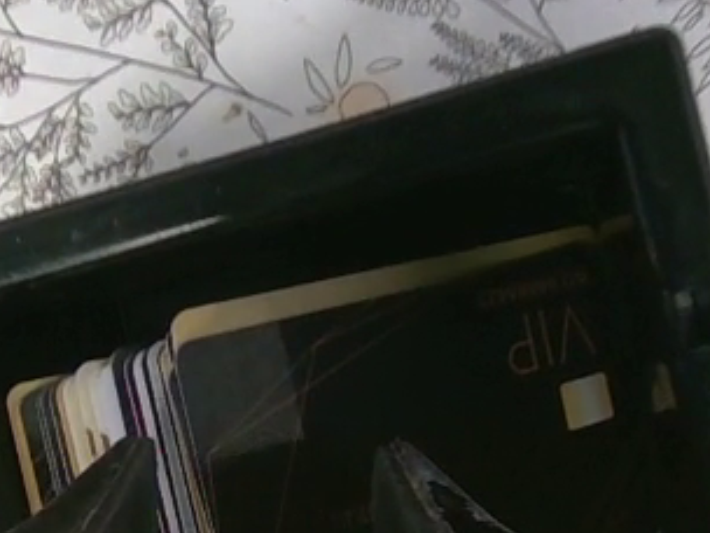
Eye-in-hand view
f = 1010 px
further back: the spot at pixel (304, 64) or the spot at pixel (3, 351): The spot at pixel (304, 64)
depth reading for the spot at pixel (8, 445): 0.153 m
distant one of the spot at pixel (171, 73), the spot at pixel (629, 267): The spot at pixel (171, 73)
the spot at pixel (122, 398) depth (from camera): 0.151 m
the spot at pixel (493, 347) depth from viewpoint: 0.155 m
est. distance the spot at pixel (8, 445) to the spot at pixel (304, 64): 0.100 m
